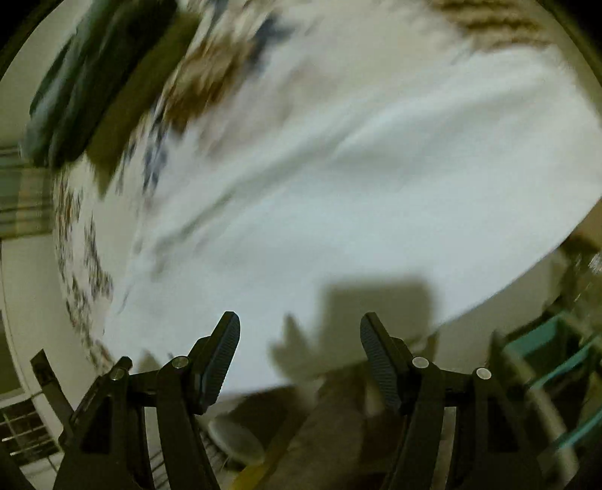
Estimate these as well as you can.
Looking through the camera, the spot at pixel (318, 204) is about 245 mm away.
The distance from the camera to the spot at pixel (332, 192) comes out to 240 mm.
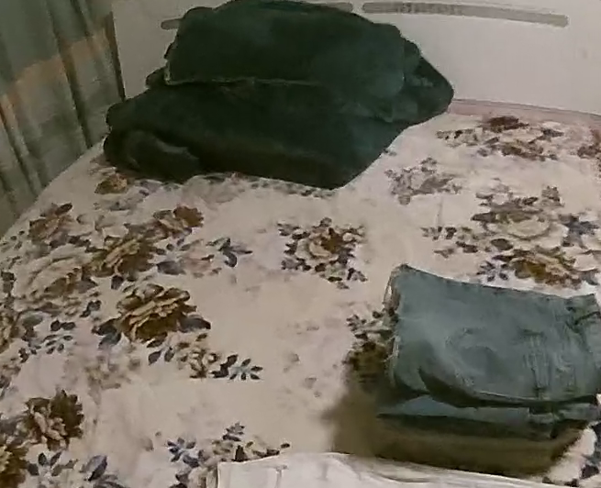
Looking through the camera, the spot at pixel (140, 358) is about 968 mm away.
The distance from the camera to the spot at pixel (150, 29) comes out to 1998 mm.
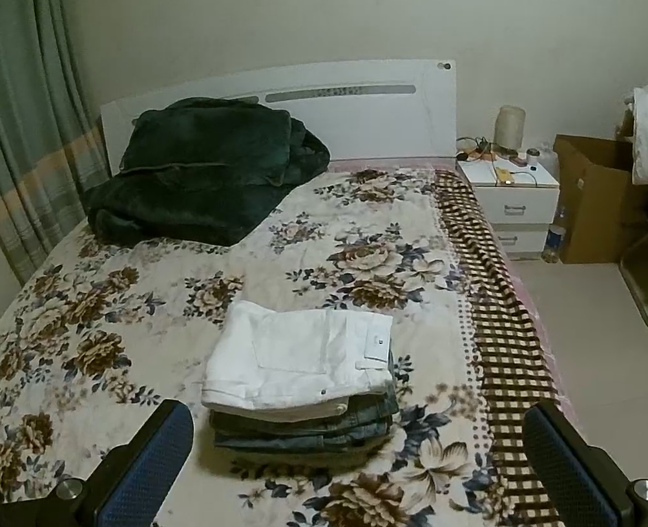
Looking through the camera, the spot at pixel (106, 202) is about 1358 mm away.
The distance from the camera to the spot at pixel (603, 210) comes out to 1588 mm.
